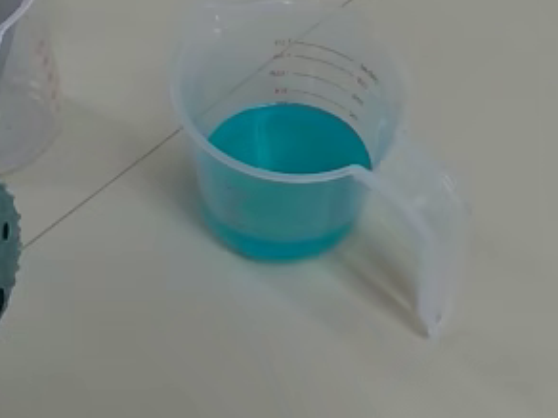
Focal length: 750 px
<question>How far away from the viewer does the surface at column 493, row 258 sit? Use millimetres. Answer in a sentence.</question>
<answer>The camera sees the surface at column 493, row 258 at a depth of 346 millimeters.</answer>
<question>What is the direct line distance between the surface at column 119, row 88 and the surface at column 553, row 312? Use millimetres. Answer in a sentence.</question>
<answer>The surface at column 553, row 312 lies at a distance from the surface at column 119, row 88 of about 247 millimeters.</answer>
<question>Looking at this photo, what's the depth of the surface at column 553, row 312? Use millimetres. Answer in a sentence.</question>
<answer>In camera coordinates, the surface at column 553, row 312 has a depth of 330 millimeters.</answer>
